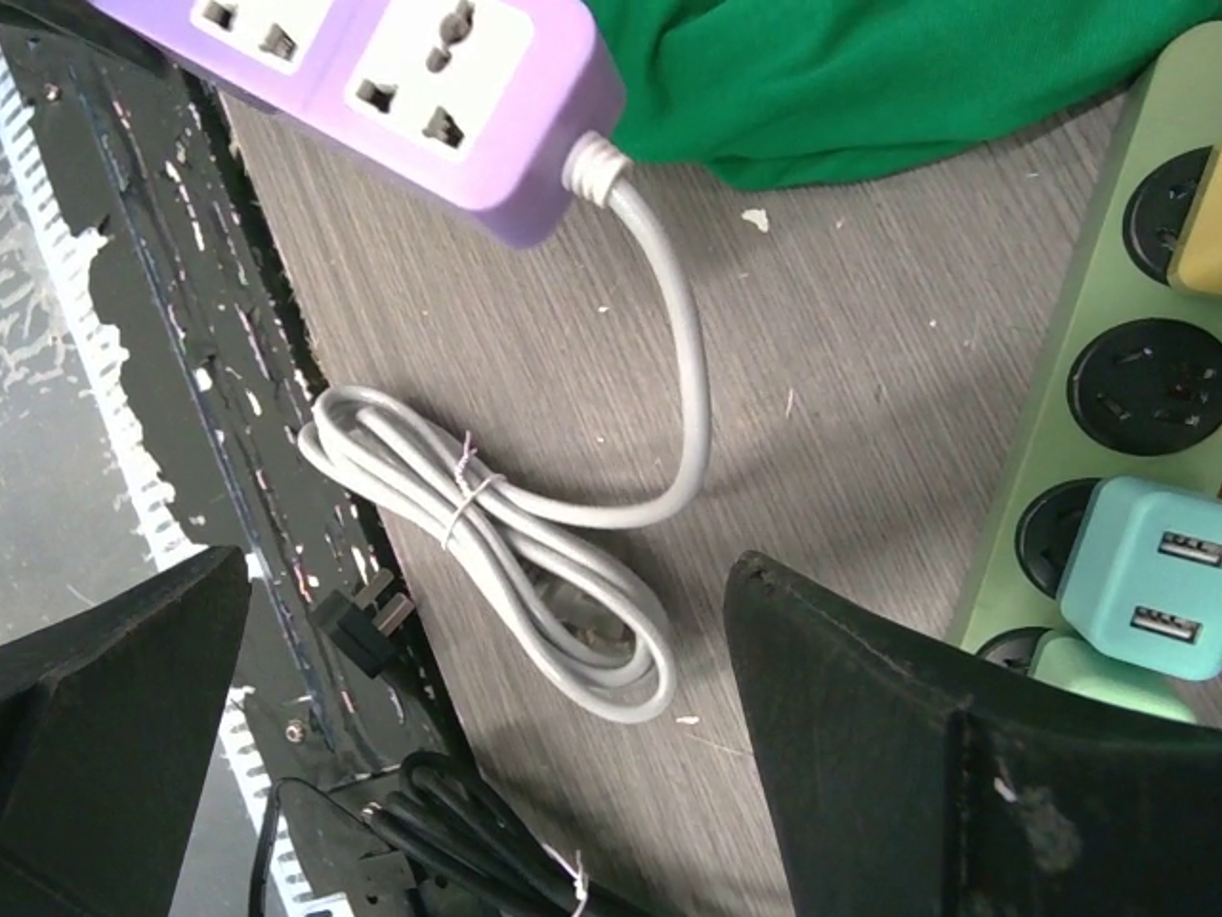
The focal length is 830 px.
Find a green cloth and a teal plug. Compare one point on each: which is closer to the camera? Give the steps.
Green cloth: at (789, 90), depth ≈ 24.3 cm
Teal plug: at (1171, 549), depth ≈ 18.3 cm
Depths: 18.3 < 24.3
Closer: teal plug
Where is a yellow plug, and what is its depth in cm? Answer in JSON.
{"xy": [1211, 268], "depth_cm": 18.9}
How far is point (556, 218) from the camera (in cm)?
18.8
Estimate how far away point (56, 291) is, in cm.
43.9
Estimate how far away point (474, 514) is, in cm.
30.6
